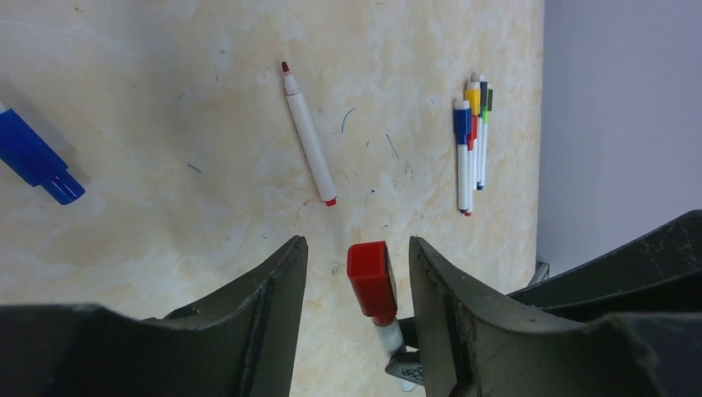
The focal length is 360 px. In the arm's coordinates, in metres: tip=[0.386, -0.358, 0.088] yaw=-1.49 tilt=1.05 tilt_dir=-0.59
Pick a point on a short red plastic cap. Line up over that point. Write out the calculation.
Short red plastic cap: at (370, 277)
Spot straight below the gripper: (263, 223)
Error right in the picture ~ -0.028 m, ignoring height (the point only appears right of the landing spot because of the viewpoint)
Error up in the picture ~ 0.000 m
Picture right, in the arm's axes = (cos(yaw), sin(yaw)) = (cos(-1.49), sin(-1.49)) = (0.081, -0.997)
Picture up, in the arm's axes = (-sin(yaw), cos(yaw)) = (0.997, 0.081)
Move = error right * picture right + error up * picture up = -0.028 * (0.081, -0.997) + 0.000 * (0.997, 0.081) = (-0.002, 0.028) m
New position = tip + move = (0.386, -0.358) + (-0.002, 0.028) = (0.384, -0.330) m
Length of the move = sqrt((-0.002)**2 + 0.028**2) = 0.028 m
Lined up before the move (within 0.02 m)? 0.028 >= 0.02, so no
